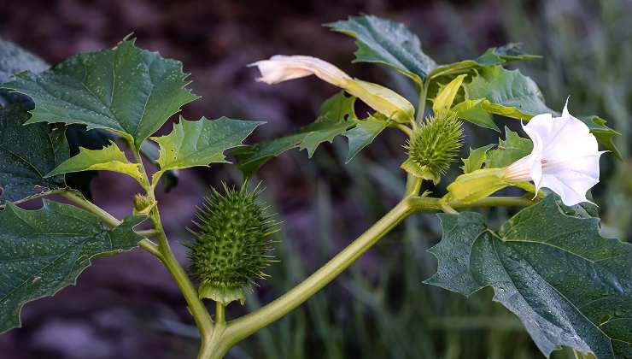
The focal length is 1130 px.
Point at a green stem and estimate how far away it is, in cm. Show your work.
Pixel: (175, 265)
Edges: (131, 144), (204, 357)
Size in pixels = sqrt((204 - 131)**2 + (357 - 144)**2) = 225 px
Real size ~ 8.9 cm
Distance from the camera = focal length * real size / size in pixels = 1130 * 8.9 / 225 = 44.7 cm
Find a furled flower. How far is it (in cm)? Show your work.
Pixel: (336, 79)
Edges: (248, 65), (412, 108)
Size in pixels = sqrt((412 - 248)**2 + (108 - 65)**2) = 170 px
Real size ~ 7.7 cm
Distance from the camera = focal length * real size / size in pixels = 1130 * 7.7 / 170 = 51.2 cm
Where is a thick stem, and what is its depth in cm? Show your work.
Pixel: (334, 269)
Edges: (198, 356), (529, 200)
Size in pixels = sqrt((529 - 198)**2 + (356 - 200)**2) = 366 px
Real size ~ 14.4 cm
Distance from the camera = focal length * real size / size in pixels = 1130 * 14.4 / 366 = 44.5 cm
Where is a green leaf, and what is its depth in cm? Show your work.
Pixel: (523, 100)
Edges: (472, 79), (619, 134)
Size in pixels = sqrt((619 - 472)**2 + (134 - 79)**2) = 157 px
Real size ~ 7.0 cm
Distance from the camera = focal length * real size / size in pixels = 1130 * 7.0 / 157 = 50.4 cm
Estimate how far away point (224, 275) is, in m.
0.458
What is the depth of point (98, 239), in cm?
44.0
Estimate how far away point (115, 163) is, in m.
0.451
